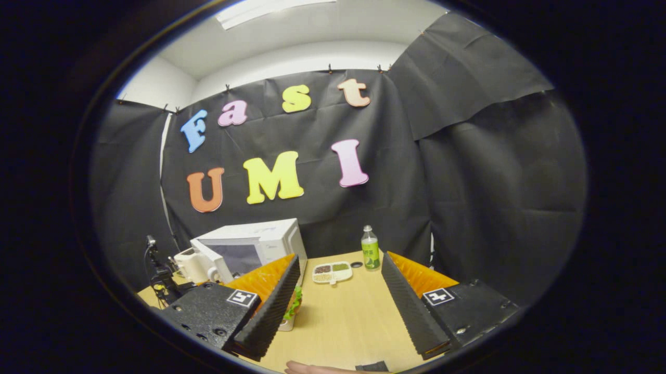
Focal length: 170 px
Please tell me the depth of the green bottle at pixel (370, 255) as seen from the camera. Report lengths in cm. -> 57.1
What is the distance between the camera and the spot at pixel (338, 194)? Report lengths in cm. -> 92.2
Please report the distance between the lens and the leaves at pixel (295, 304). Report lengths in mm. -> 301
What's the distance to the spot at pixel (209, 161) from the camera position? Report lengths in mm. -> 838
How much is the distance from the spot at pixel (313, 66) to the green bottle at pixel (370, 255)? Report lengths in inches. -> 57.4
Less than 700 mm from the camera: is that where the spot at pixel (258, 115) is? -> No.
